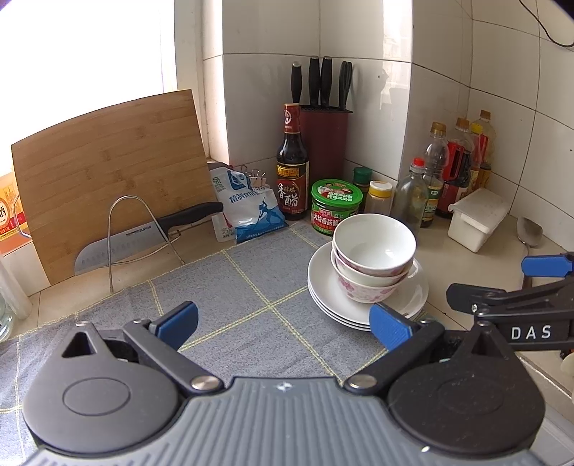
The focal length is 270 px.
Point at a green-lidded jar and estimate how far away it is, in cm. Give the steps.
Location: (337, 199)
Opposite edges: (311, 207), (358, 207)
Size in pixels = 358 − 311 = 47 px
Actual size ≈ 9.2 cm
Depth = focal length × actual size / size in pixels = 270 × 9.2 / 47 = 52.9 cm
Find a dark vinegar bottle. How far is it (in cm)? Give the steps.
Location: (291, 154)
Opposite edges: (277, 161), (308, 161)
Size in pixels = 308 − 277 = 31 px
Actual size ≈ 6.3 cm
Depth = focal length × actual size / size in pixels = 270 × 6.3 / 31 = 54.9 cm
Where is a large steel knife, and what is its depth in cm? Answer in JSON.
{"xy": [140, 238], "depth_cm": 41.3}
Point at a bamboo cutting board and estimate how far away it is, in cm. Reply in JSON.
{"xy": [142, 148], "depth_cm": 39.6}
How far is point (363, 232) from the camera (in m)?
0.369
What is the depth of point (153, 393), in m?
0.048
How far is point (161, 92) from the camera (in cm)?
54.0
